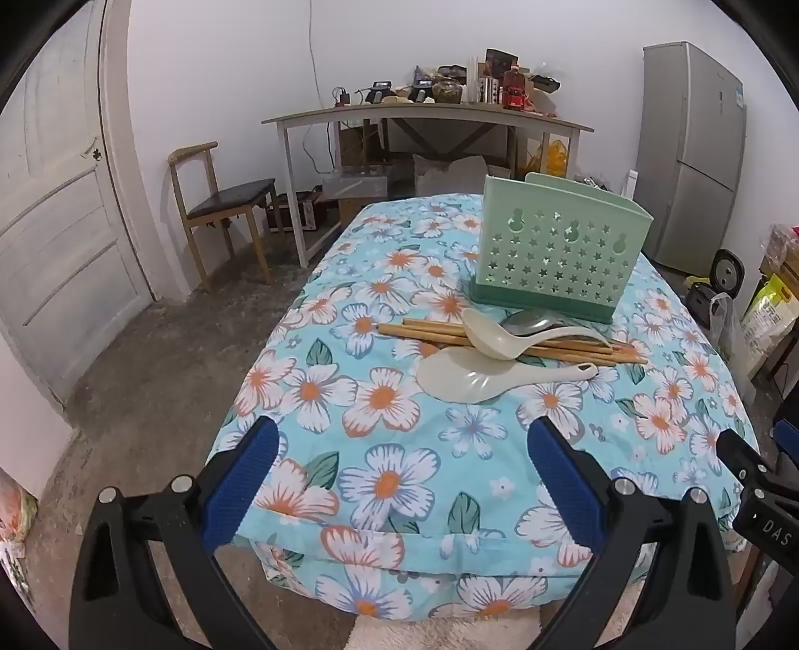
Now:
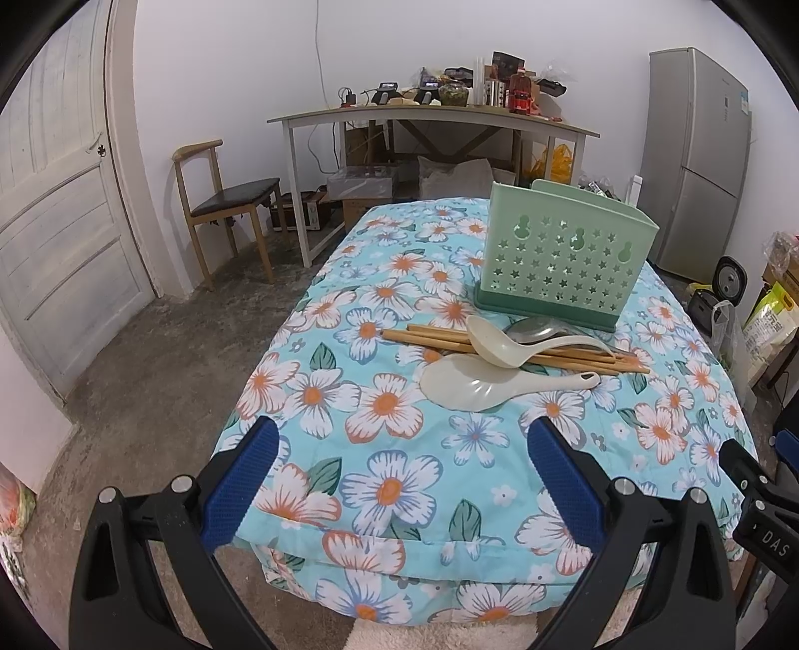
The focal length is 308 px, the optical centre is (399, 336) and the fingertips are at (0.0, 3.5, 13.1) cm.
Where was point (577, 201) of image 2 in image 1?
[571, 193]
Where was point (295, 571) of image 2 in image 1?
[295, 568]
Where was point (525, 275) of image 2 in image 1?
[520, 268]
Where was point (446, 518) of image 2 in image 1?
[445, 511]
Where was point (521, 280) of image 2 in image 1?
[516, 273]
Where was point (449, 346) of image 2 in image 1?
[445, 339]
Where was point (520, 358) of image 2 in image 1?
[516, 350]
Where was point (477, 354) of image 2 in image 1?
[473, 346]
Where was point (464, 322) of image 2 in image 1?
[460, 316]
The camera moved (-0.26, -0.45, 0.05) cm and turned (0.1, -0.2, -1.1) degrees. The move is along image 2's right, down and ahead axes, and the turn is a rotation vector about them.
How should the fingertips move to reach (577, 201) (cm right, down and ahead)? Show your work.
Match in image 1: (571, 193)
Lens distortion: too large to triangulate
Depth by eye ≈ 23.5 cm
Right of the camera ≈ 16.8 cm
Down from the camera ≈ -12.8 cm
Offset = (right, down, depth) − fingertips = (16.8, -12.8, 23.5) − (0.0, 3.5, 13.1) = (16.8, -16.3, 10.4) cm
Between the fingers? no
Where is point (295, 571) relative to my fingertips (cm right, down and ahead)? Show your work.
Match in image 1: (295, 568)
Lens distortion: too large to triangulate
Depth by eye ≈ 15.4 cm
Right of the camera ≈ -7.0 cm
Down from the camera ≈ 15.8 cm
Offset = (right, down, depth) − fingertips = (-7.0, 15.8, 15.4) − (0.0, 3.5, 13.1) = (-7.0, 12.3, 2.3) cm
Between the fingers? no
